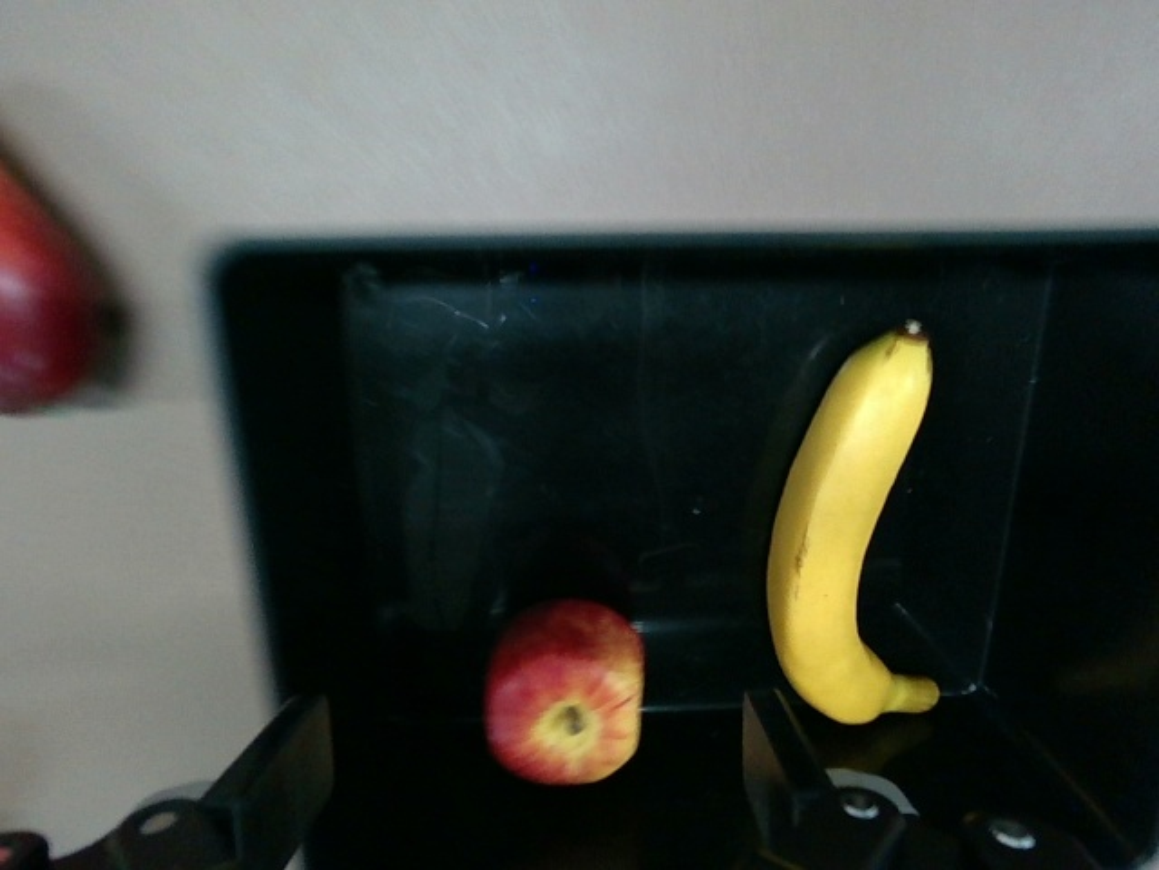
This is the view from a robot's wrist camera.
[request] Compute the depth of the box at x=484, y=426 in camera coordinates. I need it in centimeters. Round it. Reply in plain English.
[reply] The box at x=484, y=426 has a depth from the camera of 30 cm.
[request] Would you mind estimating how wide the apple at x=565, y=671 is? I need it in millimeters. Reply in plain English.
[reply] To fit around the apple at x=565, y=671, the fingers should spread 62 mm.
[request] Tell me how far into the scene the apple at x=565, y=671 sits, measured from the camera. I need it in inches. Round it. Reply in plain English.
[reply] The range from the camera to the apple at x=565, y=671 is 11 in.
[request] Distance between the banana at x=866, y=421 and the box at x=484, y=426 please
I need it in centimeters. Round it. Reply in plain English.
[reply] From the banana at x=866, y=421 to the box at x=484, y=426 it is 16 cm.
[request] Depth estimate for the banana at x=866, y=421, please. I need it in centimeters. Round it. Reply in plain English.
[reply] The camera is separated from the banana at x=866, y=421 by 28 cm.
